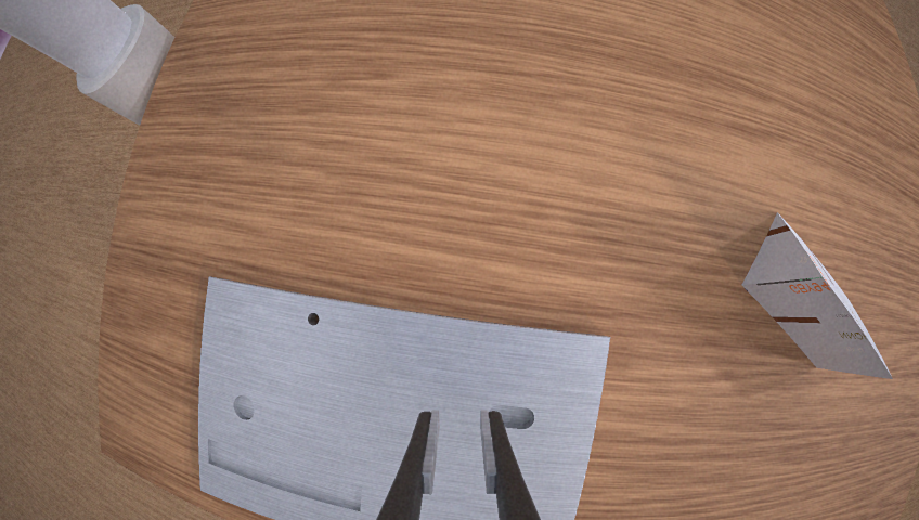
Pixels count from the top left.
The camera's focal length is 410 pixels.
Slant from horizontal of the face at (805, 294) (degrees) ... 90
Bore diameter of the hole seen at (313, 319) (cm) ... 0.6
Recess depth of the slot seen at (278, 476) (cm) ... 0.3
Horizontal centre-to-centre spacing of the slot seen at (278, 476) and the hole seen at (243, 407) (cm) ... 4.2
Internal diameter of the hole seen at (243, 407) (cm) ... 1.4
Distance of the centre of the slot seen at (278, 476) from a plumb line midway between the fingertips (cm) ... 12.1
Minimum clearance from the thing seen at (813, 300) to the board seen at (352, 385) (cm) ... 9.1
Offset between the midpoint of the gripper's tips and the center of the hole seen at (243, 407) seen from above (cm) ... 12.4
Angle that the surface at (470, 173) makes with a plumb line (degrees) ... 90
